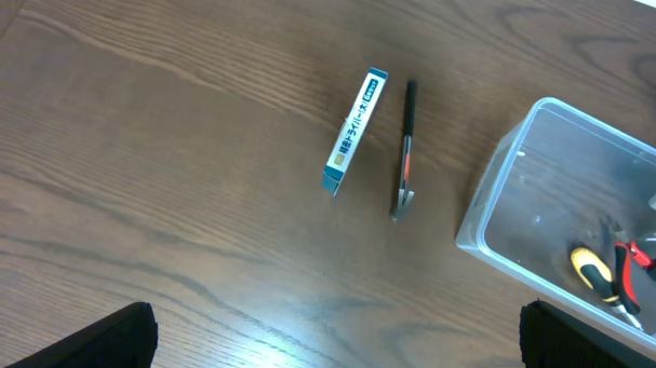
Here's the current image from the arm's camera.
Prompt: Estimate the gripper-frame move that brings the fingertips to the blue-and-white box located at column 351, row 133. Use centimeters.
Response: right by 0.4 cm; down by 3.3 cm; forward by 29.2 cm

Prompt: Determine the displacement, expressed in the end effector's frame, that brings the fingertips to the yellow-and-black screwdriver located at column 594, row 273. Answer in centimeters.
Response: right by 29.1 cm; down by 19.1 cm; forward by 25.7 cm

